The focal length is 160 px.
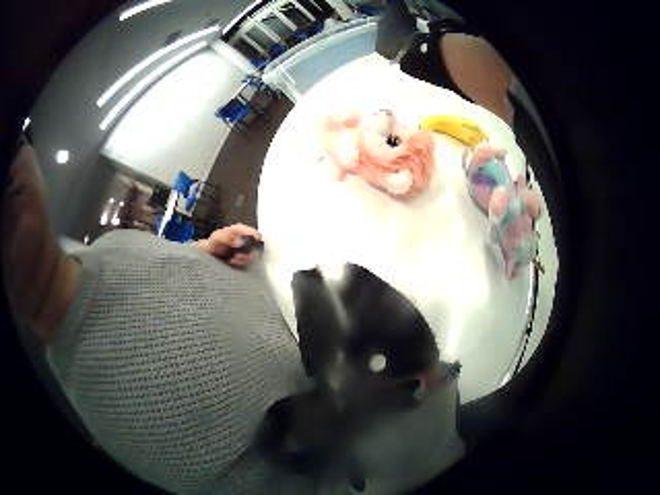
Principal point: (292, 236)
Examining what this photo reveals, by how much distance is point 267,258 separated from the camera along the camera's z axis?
1.025 feet

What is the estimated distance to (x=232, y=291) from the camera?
20.4 cm

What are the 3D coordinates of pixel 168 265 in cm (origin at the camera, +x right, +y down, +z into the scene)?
(-15.3, 3.5, 16.3)

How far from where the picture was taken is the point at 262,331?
17.3cm

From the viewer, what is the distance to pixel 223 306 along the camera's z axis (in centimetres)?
17.0

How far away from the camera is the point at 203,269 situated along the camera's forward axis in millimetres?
207

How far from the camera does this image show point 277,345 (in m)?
0.16

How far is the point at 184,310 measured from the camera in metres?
0.13

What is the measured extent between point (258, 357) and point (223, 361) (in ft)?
0.13

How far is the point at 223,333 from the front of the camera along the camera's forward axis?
136 mm

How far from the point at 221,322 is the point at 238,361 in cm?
4.5

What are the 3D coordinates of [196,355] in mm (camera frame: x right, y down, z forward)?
(-78, 97, 98)

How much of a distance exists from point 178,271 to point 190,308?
5.9 centimetres

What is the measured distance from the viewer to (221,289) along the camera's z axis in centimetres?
19.4

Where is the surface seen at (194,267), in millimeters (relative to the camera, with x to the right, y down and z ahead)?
(-137, 42, 199)
